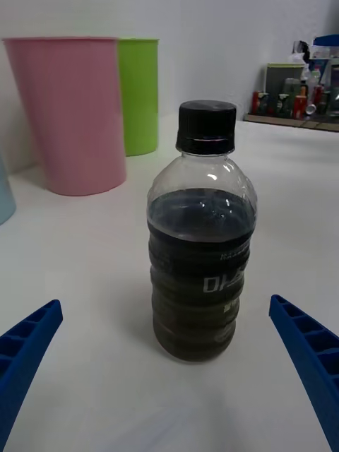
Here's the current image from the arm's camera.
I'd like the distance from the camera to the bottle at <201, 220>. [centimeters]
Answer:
14.9 cm
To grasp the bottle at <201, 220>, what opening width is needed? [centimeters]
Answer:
6.1 cm
